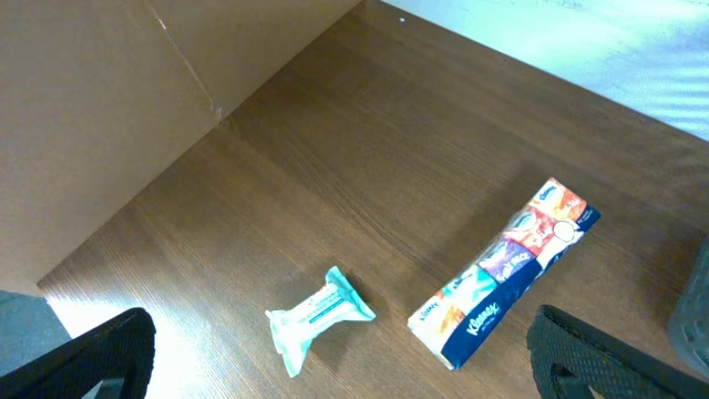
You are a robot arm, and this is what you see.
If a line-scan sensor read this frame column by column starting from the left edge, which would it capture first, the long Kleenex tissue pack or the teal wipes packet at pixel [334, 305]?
the teal wipes packet

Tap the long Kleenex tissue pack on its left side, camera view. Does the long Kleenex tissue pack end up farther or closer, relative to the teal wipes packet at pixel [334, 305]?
farther

